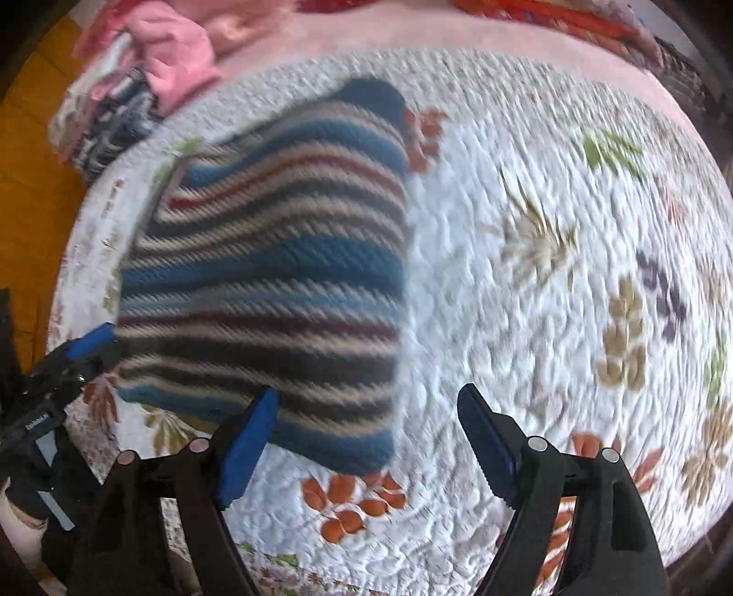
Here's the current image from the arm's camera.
which one closer to camera, point (295, 520) or point (232, 92)?

point (295, 520)

Work out how far point (510, 332) is from the camera's viewpoint.

~16.3 centimeters

Can you tell how far point (426, 237) is from the camera?

~18.8 centimeters

Along the viewing direction, how far away is point (490, 217)?

~18.1 centimeters

How far off is point (371, 478) from whoever took this picture?

~16.3 centimeters

Report the depth value at point (394, 79).

~23.8 centimeters

Please compute the straight-line distance between point (371, 478) and point (394, 79).

~38.5 centimeters

Measure how far point (232, 92) and point (510, 332) are from each other.

~50.2 centimeters

